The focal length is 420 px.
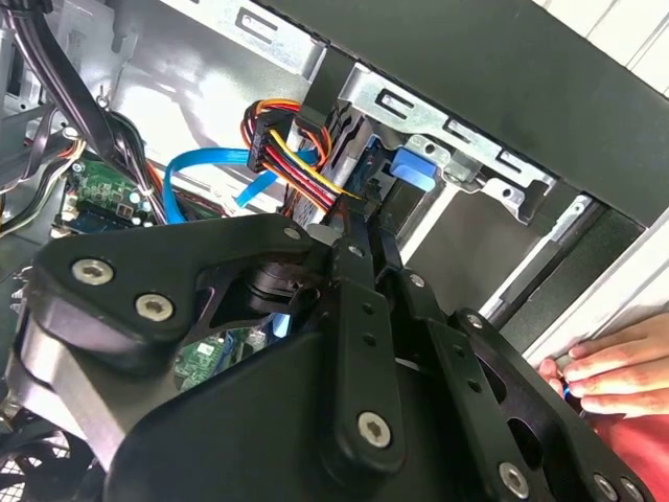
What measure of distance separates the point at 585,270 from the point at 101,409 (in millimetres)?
164

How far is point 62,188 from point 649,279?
0.51 m

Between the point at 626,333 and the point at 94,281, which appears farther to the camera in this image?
the point at 626,333

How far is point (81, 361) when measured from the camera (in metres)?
0.07

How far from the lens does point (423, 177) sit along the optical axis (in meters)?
0.15

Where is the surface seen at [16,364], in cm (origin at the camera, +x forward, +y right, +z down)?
(7.5, -5.8, 2.1)

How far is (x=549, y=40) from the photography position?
119mm

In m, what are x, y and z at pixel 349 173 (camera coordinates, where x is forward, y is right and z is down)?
(0.164, 0.007, -0.030)

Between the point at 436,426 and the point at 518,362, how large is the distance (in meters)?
0.04

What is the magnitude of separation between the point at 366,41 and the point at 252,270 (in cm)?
7.2

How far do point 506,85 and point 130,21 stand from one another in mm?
196

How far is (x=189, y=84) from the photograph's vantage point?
0.935ft

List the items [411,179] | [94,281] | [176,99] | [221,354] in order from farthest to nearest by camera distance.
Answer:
[221,354] > [176,99] > [411,179] > [94,281]

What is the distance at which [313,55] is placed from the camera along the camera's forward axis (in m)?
0.12

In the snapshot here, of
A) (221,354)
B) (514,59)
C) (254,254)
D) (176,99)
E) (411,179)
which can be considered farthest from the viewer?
(221,354)

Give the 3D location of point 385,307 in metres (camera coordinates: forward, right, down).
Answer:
(0.098, 0.012, 0.014)

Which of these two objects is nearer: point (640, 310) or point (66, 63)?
point (66, 63)

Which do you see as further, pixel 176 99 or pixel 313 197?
pixel 176 99

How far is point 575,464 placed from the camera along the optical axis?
0.270 feet

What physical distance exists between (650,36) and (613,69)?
225 millimetres

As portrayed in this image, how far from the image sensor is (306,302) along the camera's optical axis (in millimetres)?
117

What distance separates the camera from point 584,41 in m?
0.12

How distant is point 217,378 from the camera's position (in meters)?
0.07
